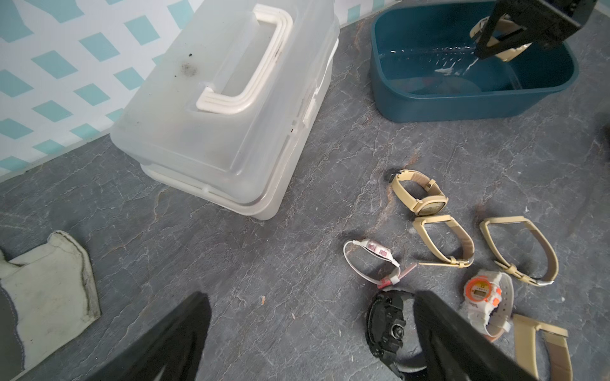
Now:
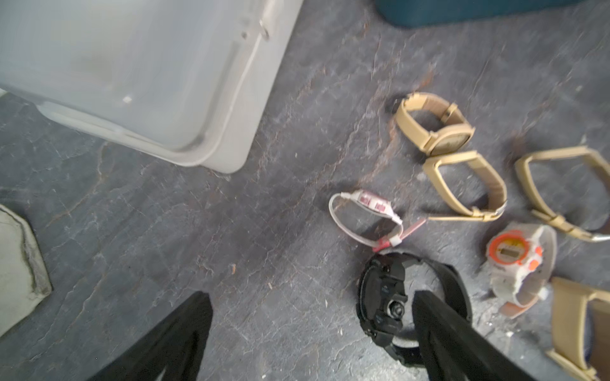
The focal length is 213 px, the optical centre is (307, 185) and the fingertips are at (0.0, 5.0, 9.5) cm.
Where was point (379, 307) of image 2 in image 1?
[384, 330]
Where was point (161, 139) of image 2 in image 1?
[238, 197]
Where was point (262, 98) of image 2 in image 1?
[293, 165]
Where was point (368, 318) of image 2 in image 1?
[376, 342]
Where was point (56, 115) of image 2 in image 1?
[152, 172]
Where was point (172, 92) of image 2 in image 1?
[254, 170]
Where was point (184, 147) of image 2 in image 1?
[249, 202]
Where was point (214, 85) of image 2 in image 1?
[273, 163]
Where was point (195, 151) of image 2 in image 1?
[255, 205]
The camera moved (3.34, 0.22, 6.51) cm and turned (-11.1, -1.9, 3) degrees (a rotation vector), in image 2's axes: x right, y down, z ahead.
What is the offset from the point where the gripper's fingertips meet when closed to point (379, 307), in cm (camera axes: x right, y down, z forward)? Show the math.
Match in image 1: (384, 330)
Lens distortion: small, but non-square pixels can throw off triangulation
Depth ~ 14.5 cm
Right of the camera ~ 4.8 cm
Down from the camera ~ 7.8 cm
Offset = (right, down, depth) - fingertips = (4.8, 7.8, 14.5) - (0.0, 5.0, 9.5) = (4.8, 2.8, 5.0) cm
Would closing now pinch that exact spot? no
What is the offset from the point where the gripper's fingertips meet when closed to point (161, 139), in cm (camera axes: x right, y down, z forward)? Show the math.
Match in image 1: (238, 197)
Lens distortion: small
With the camera's turn undone = (238, 197) rotated by (11.1, 1.9, -3) degrees = (245, 159)
Shift in x = 245 - 161 = 84 px
Pixels from centre = 245 - 307 = -62 px
Depth = (focal length * move right - pixels from centre * move ahead) / shift = (213 * 3.34 - (-62) * 6.51) / 84 = (711.42 - (-403.62)) / 84 = 1115.04 / 84 = 13.3 cm
Right of the camera ~ -9.2 cm
Down from the camera ~ -2.7 cm
Offset = (right, down, depth) - fingertips = (-9.2, -2.7, 13.3) - (0.0, 5.0, 9.5) = (-9.2, -7.7, 3.8) cm
Would closing now pinch that exact spot? no
